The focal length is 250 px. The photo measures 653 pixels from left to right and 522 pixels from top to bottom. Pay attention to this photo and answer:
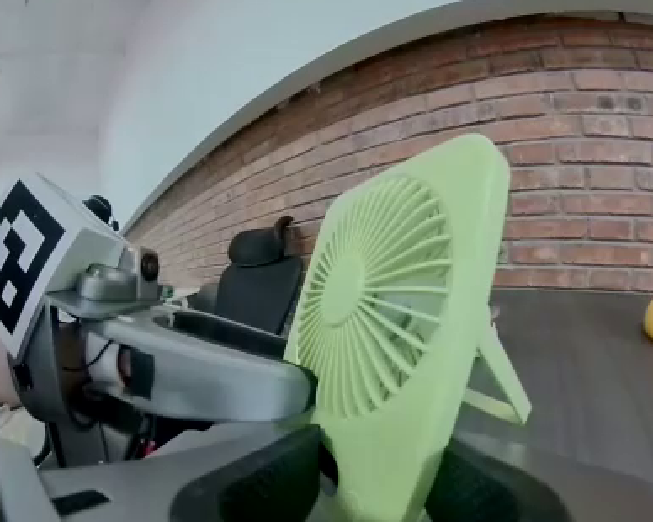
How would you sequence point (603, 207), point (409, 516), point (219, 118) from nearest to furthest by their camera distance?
point (409, 516)
point (603, 207)
point (219, 118)

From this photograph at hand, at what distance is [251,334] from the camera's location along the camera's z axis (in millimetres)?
176

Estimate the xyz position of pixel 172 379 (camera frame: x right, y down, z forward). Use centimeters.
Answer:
(-6.4, 4.5, 9.1)

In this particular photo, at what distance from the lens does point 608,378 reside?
0.16 m

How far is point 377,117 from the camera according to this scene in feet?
2.28

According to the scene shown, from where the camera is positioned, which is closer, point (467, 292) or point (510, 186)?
point (467, 292)

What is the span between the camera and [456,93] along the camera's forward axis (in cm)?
54.6

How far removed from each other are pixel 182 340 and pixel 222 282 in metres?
1.03

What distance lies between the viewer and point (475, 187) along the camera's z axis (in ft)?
0.22

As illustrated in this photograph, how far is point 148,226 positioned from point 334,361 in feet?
8.57

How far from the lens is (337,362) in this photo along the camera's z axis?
0.323 feet

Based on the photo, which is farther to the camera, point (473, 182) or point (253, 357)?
point (253, 357)

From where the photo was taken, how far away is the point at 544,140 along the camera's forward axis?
0.44 m

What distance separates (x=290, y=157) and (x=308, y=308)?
2.964ft

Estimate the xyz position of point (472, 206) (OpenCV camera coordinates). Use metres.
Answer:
(0.041, -0.017, 0.066)

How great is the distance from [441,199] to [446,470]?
3.38 inches

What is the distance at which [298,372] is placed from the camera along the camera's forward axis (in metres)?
0.10

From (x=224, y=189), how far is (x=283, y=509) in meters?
1.34

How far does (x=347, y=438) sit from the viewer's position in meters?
0.08

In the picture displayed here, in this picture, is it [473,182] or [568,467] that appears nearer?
[473,182]

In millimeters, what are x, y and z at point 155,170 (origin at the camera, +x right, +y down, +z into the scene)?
(-1055, -573, 1470)

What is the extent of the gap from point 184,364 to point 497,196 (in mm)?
125

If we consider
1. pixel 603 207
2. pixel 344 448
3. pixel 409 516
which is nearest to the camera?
pixel 409 516
